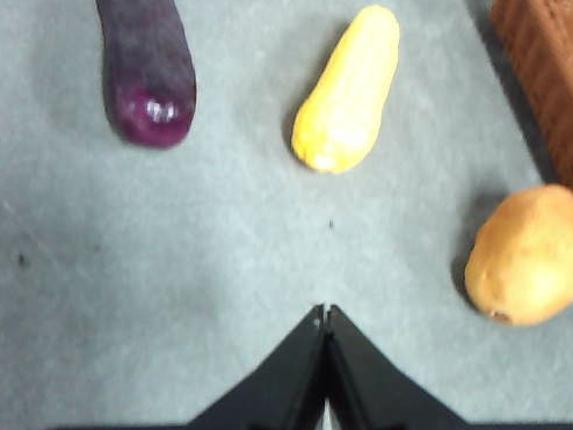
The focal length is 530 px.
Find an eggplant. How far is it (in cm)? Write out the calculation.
Location: (144, 48)
Endpoints: (103, 45), (185, 37)
Span in the image = √((185 - 103)² + (45 - 37)²) = 82 px
Real span ≈ 3.7 cm
Distance from the camera = focal length × real span / span in the image = 530 × 3.7 / 82 = 23.9 cm
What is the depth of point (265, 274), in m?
0.26
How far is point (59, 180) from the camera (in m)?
0.23
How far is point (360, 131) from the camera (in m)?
0.28
